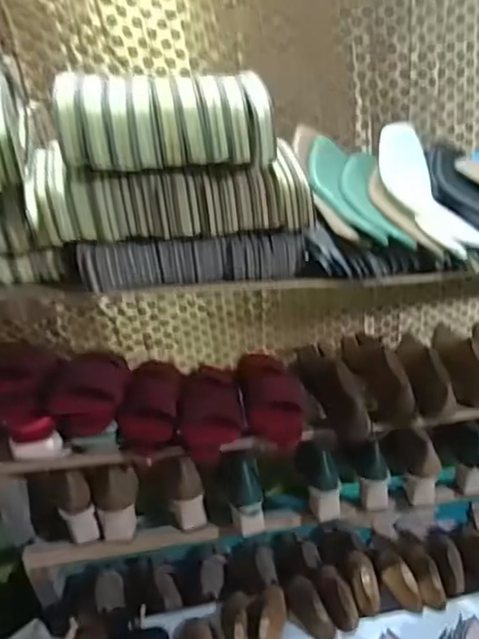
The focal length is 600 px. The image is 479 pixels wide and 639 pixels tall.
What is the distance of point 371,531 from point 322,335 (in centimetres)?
48.7

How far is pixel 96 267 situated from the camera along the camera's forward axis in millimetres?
783

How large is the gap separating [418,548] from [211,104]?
0.815 meters

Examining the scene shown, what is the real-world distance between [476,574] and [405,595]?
16.1 cm

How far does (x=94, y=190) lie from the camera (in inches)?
29.47

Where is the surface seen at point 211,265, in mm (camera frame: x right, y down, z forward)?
(-29, -63, 822)

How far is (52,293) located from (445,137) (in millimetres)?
769

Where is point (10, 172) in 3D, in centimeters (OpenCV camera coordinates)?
(-23.8, -14.9, 74.8)

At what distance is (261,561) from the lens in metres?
1.141

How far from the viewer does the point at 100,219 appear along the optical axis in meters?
0.759

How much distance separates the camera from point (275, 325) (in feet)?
4.110

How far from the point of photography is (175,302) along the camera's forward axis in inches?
48.23

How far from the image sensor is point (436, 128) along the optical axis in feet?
3.675

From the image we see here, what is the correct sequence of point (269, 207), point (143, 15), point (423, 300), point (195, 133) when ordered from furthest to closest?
point (423, 300), point (143, 15), point (269, 207), point (195, 133)

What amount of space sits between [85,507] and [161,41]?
74.6 cm

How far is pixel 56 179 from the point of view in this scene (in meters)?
0.738

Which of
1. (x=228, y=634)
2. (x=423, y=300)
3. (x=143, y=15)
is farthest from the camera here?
(x=423, y=300)

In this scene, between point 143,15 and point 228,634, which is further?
point 143,15

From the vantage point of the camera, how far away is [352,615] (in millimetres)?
909

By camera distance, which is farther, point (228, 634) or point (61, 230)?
point (228, 634)

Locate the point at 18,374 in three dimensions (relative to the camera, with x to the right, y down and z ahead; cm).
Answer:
(-32.2, 9.4, 97.8)

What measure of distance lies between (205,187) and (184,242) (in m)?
0.081

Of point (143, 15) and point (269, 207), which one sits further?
point (143, 15)
